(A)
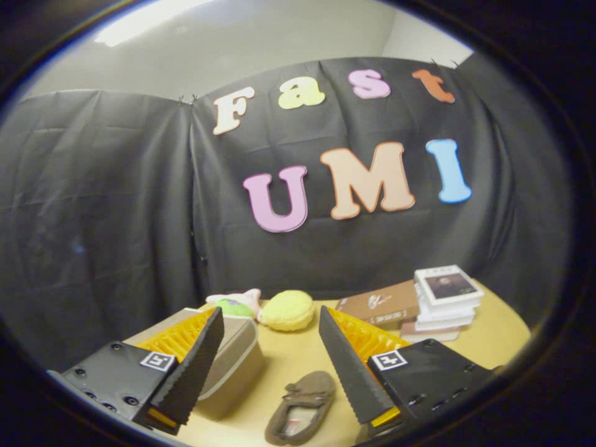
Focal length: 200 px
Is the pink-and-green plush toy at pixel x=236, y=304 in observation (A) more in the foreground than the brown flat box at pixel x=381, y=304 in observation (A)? no
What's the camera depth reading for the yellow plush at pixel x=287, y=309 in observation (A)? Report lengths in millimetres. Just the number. 529
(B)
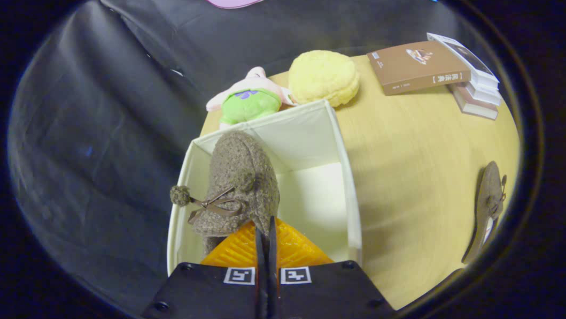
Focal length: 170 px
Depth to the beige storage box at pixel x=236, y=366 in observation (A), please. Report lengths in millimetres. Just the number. 261
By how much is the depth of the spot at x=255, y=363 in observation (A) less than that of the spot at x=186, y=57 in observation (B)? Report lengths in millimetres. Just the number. 188
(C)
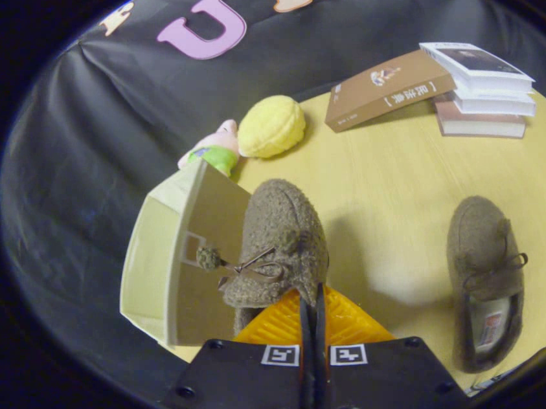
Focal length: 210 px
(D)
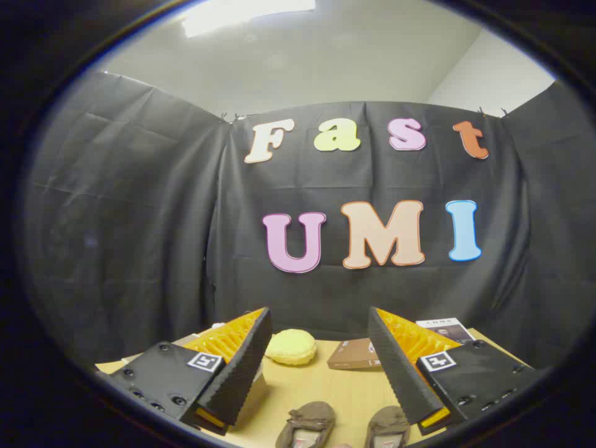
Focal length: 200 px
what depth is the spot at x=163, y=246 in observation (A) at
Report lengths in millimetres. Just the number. 842
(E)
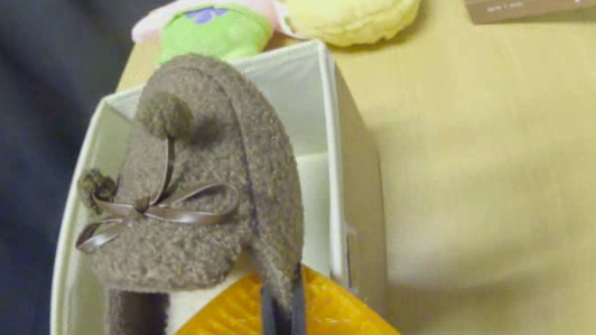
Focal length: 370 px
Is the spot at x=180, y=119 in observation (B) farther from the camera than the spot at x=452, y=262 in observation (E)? yes
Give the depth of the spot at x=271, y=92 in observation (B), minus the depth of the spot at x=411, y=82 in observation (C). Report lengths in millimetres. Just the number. 135
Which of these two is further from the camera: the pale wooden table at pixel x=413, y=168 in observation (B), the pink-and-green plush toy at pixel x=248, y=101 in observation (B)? pink-and-green plush toy
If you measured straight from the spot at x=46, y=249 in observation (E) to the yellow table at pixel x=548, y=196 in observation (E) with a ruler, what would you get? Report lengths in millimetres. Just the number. 882
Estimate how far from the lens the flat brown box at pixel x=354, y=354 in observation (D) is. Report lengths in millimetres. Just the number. 472
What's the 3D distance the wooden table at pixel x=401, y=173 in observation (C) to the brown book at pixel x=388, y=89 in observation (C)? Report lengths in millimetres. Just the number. 173
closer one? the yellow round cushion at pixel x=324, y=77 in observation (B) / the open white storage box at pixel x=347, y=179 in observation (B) open white storage box
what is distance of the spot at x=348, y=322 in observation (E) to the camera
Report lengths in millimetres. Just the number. 106
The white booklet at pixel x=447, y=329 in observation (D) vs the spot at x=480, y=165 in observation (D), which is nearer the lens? white booklet at pixel x=447, y=329 in observation (D)
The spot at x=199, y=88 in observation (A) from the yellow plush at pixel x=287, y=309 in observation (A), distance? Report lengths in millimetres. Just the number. 1648
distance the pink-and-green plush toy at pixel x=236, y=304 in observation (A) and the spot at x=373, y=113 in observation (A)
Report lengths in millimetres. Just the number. 1035
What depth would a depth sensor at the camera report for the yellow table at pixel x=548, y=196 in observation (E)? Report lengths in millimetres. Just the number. 279
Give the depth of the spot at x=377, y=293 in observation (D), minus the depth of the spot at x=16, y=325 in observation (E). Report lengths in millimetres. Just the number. 251
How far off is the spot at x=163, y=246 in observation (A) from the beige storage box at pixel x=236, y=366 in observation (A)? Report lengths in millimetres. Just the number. 822
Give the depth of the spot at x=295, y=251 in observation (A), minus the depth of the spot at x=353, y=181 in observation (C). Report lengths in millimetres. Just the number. 593
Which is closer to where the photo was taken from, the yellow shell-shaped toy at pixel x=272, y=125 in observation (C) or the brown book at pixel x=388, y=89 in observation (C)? brown book
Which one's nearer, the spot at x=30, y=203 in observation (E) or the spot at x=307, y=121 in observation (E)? spot at x=307, y=121 in observation (E)
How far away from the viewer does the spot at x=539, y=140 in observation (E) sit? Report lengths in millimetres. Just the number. 297
